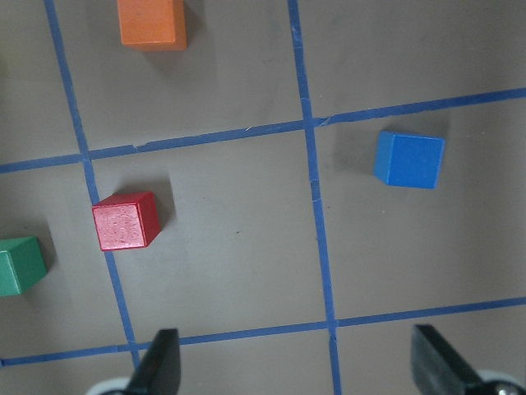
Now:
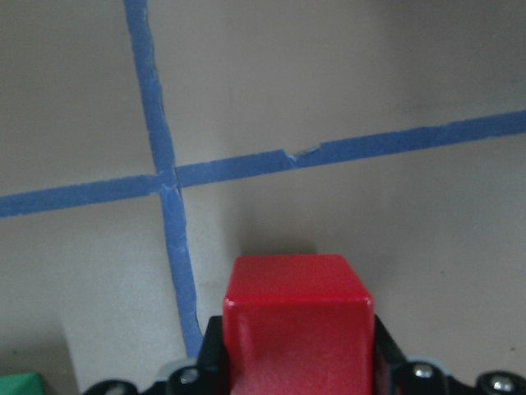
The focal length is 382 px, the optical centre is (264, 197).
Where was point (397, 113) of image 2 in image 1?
[178, 130]
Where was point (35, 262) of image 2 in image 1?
[32, 189]
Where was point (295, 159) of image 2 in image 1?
[137, 148]
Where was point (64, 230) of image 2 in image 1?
[44, 176]
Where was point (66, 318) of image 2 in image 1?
[46, 214]
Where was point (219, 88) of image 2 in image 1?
[104, 119]
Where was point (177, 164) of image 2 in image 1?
[89, 149]
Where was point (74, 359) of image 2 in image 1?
[50, 231]
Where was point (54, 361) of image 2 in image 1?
[42, 232]
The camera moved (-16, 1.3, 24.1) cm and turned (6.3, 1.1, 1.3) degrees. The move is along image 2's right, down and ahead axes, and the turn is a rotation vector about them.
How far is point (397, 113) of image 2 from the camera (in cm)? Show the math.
Match in image 1: (178, 130)
Lens distortion: small
Corrected for the turn = (178, 130) rotated by (-6.3, -1.1, -1.3) degrees = (170, 174)
Shift in x = 170 - 397 = -227 px
Pixels from centre = 170 - 264 = -94 px
Depth = (focal length · move right - pixels from centre · move ahead) / shift = (382 · (-16) - (-94) · 24.1) / (-227) = (-6112 - (-2265.4)) / (-227) = -3846.6 / (-227) = 16.9 cm
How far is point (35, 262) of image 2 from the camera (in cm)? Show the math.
Match in image 1: (32, 189)
Lens distortion: small
Corrected for the turn = (32, 189) rotated by (-6.3, -1.1, -1.3) degrees = (21, 237)
Shift in y = 237 - 262 = -25 px
Pixels from centre = 237 - 197 = 40 px
Depth = (focal length · move down - pixels from centre · move ahead) / shift = (382 · 1.3 - 40 · 24.1) / (-25) = (496.6 - 964) / (-25) = -467.4 / (-25) = 18.7 cm
